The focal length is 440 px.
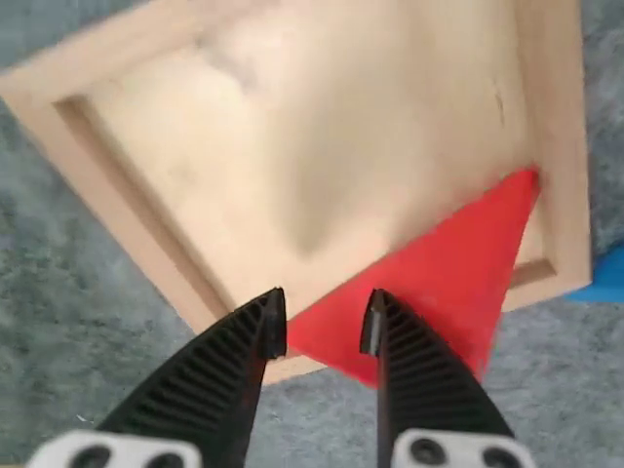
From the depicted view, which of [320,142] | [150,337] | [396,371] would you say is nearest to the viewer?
[396,371]

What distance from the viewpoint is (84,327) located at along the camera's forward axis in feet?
0.52

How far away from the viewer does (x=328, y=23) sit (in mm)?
102

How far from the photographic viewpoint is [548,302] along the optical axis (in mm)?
151

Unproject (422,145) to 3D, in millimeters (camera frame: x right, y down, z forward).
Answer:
(31, -22, 119)

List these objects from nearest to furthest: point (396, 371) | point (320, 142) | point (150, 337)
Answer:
point (396, 371) < point (320, 142) < point (150, 337)

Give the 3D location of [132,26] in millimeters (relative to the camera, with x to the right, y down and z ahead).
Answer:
(-39, -45, 99)

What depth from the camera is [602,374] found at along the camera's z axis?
0.561ft

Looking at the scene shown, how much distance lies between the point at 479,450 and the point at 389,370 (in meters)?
0.02

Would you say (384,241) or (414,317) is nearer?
(414,317)

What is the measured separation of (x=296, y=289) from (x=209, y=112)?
63mm

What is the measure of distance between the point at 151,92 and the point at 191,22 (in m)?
0.02

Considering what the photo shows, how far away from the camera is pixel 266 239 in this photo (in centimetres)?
13.7

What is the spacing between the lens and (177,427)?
0.08 metres

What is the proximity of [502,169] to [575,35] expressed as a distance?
3.6 cm

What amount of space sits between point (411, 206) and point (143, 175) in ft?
0.25

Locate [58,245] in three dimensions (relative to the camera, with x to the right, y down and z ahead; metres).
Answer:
(-0.080, 0.005, 0.143)

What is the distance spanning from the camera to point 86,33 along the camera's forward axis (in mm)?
100

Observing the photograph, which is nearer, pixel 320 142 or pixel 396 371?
pixel 396 371

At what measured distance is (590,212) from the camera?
0.13 meters

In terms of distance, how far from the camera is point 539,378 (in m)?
0.17

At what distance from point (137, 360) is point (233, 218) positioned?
7.4cm
